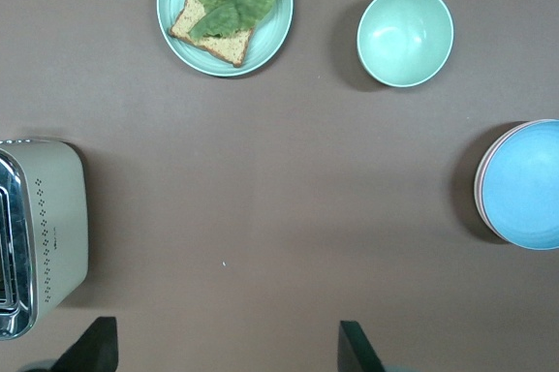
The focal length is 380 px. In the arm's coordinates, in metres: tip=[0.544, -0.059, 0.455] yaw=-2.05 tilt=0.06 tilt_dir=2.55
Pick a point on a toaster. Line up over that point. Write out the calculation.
Toaster: at (13, 209)
Going straight down, the gripper lands at: (247, 195)
Error right in the image ~ -0.275 m
Error up in the image ~ 0.013 m (measured parallel to the ground, though from here the point appears below the landing spot)
Image right, in the arm's axes = (cos(yaw), sin(yaw)) = (cos(-2.05), sin(-2.05)) = (-0.461, -0.887)
Image up, in the arm's axes = (-sin(yaw), cos(yaw)) = (0.887, -0.461)
Move = error right * image right + error up * image up = -0.275 * (-0.461, -0.887) + 0.013 * (0.887, -0.461) = (0.138, 0.238) m
Goal = tip + move = (0.544, -0.059) + (0.138, 0.238) = (0.682, 0.179) m
Distance to move = sqrt(0.138**2 + 0.238**2) = 0.275 m
Lined up before moving (within 0.02 m)? 0.275 >= 0.02, so no
